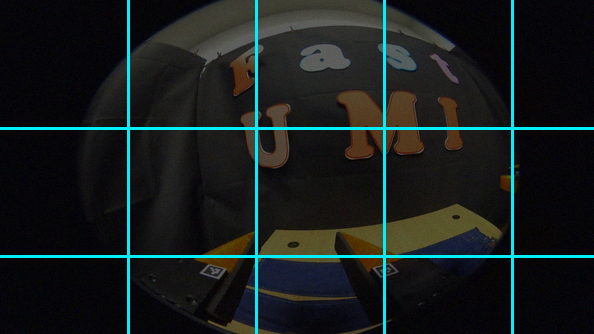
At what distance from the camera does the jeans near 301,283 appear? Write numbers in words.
fourteen inches
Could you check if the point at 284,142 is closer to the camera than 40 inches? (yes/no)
yes
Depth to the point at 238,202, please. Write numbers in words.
twenty-eight inches
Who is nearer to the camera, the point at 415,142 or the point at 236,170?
the point at 415,142
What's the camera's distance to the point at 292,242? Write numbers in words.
twenty-six inches
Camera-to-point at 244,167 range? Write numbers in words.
twenty-seven inches
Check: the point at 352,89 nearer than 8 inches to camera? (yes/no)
no
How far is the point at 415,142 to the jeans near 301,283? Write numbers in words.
twenty-eight inches
